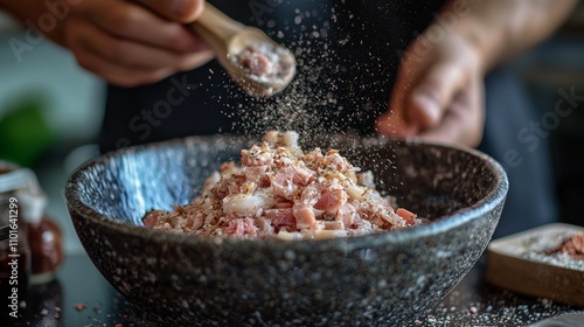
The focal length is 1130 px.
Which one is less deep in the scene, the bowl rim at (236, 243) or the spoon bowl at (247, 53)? the bowl rim
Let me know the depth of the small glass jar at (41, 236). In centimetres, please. 85.8 centimetres
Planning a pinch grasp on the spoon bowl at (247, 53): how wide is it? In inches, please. 1.6 inches
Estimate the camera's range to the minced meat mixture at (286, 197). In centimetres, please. 71.5 centimetres
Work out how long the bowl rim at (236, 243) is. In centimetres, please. 25.4 centimetres
